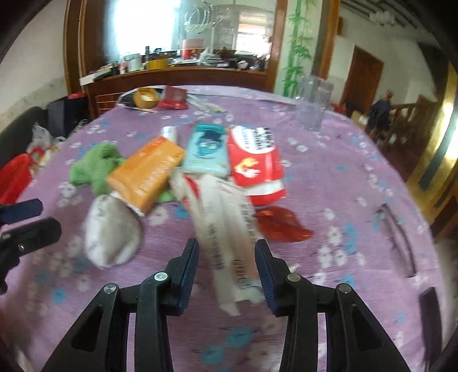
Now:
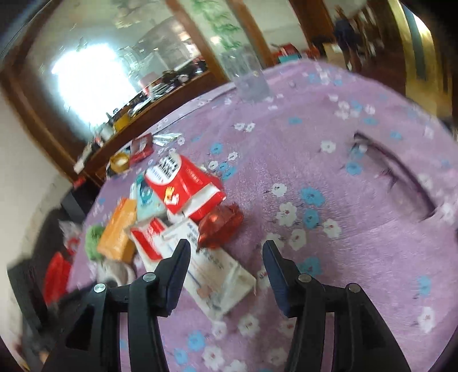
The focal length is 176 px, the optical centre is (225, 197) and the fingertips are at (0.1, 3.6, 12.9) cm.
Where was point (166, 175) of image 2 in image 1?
[256, 145]
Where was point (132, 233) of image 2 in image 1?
[186, 181]
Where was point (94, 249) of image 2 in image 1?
[99, 175]
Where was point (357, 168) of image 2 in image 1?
[377, 227]
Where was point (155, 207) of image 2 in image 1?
[216, 166]
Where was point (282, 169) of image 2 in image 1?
[331, 199]
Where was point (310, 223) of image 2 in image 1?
[350, 249]
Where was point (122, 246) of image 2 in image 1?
[148, 190]
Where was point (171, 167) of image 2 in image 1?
[266, 142]
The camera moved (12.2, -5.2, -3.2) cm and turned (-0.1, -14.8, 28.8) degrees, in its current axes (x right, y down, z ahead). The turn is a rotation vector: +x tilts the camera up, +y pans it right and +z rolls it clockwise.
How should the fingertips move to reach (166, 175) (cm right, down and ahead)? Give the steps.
Match in image 1: (256, 145)
Lens distortion: small
Without the rotation = (256, 145) rotated by (0.1, 14.8, -28.8) degrees = (272, 121)
Shift in x = 272 - 166 = 106 px
Pixels from centre = 272 - 225 = 47 px
Depth = (focal length · move right - pixels from centre · move ahead) / shift = (176 · 12.2 - 47 · (-3.2)) / 106 = (2147.2 - (-150.4)) / 106 = 2297.6 / 106 = 21.7 cm
Right of the camera ≈ -7.7 cm
Down from the camera ≈ -2.8 cm
From the fingertips = (right, down, depth) - fingertips = (-7.7, -2.8, 21.7) - (0.1, 3.6, 12.9) = (-7.8, -6.4, 8.8) cm
Would closing now pinch that exact spot? no
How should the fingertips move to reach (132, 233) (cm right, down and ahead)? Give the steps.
Match in image 1: (186, 181)
Lens distortion: too large to triangulate
Depth by eye ≈ 19.9 cm
Right of the camera ≈ -11.9 cm
Down from the camera ≈ 4.6 cm
From the fingertips = (right, down, depth) - fingertips = (-11.9, 4.6, 19.9) - (0.1, 3.6, 12.9) = (-12.0, 1.0, 7.0) cm
Would closing now pinch that exact spot? no
